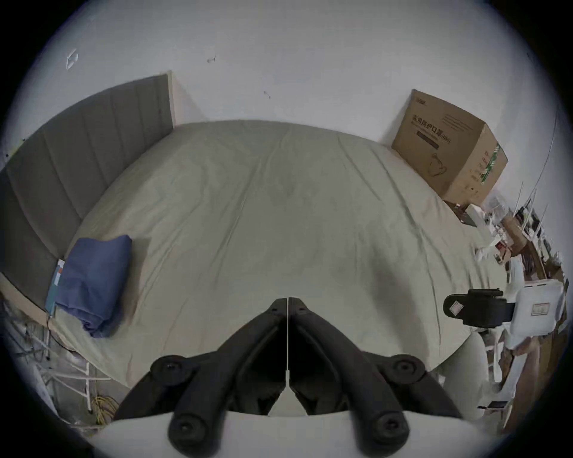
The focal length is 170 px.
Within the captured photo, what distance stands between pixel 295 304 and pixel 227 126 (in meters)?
0.950

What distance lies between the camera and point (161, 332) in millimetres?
182

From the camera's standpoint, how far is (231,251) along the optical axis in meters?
0.299

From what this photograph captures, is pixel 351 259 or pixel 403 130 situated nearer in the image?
pixel 351 259

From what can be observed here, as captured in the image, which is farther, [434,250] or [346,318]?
[434,250]

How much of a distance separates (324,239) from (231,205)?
0.221m

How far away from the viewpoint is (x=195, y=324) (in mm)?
206

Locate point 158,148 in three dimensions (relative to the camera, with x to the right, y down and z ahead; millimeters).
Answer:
(-586, -372, 568)

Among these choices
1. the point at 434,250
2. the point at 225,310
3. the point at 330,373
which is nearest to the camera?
the point at 330,373

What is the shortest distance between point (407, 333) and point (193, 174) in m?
0.656

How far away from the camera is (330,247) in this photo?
0.335 m

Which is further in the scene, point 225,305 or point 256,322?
point 225,305

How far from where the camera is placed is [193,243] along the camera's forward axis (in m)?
0.297

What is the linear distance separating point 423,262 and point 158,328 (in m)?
0.578

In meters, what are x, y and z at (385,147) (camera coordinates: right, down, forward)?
(0.669, -0.560, 0.946)

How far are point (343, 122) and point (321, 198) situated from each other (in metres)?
0.813

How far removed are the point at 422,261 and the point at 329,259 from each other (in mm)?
269

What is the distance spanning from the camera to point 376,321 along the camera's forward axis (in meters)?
0.243

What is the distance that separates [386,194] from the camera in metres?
0.508

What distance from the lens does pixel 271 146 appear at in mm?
618

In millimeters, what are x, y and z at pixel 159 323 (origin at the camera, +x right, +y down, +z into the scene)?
(-200, 147, 191)

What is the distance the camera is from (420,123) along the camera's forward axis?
0.704m

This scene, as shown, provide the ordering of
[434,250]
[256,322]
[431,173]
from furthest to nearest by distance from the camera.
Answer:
[431,173], [434,250], [256,322]
